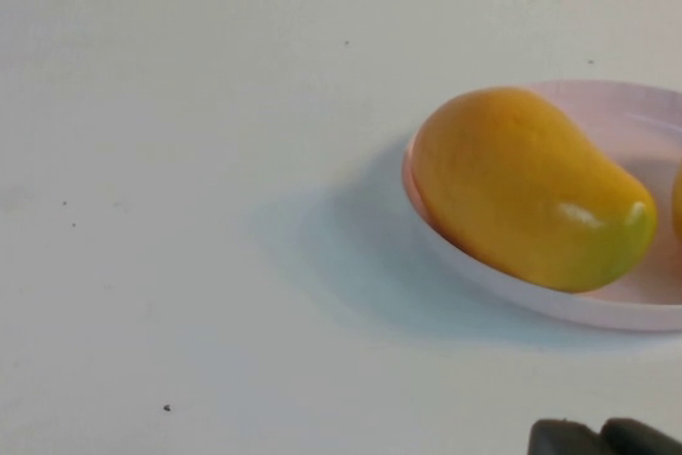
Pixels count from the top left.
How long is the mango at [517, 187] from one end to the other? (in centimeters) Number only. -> 10.2
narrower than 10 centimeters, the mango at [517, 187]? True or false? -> True
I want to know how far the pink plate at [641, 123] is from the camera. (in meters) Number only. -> 0.404
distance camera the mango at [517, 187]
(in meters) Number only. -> 0.285
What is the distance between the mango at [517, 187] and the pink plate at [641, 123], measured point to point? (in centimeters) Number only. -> 16.4
